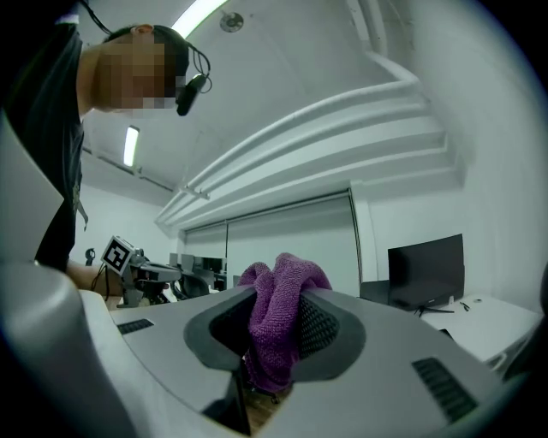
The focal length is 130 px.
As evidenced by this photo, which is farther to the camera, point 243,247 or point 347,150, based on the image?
point 243,247

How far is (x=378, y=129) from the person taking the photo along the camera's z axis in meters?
0.78

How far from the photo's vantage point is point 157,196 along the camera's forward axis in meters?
2.96

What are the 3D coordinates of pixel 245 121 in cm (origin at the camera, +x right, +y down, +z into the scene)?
(-51.9, -160.8, 180.0)

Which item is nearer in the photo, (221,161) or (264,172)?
(221,161)

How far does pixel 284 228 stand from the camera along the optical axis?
55.72 inches

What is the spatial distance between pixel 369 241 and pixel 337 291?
0.54 m

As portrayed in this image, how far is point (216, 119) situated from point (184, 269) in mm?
2540

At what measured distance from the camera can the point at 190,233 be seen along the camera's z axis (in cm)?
263.9

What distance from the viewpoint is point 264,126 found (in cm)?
169.3

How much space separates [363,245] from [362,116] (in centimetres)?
88.2

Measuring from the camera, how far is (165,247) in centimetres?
277.7

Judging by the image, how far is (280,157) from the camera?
1.26 metres

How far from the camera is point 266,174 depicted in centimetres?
131.1

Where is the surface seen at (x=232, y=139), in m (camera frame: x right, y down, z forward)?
(-0.808, -1.453, 2.068)

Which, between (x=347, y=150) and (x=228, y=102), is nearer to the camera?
(x=347, y=150)

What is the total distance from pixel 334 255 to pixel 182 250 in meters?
3.14

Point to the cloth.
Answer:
(278, 325)
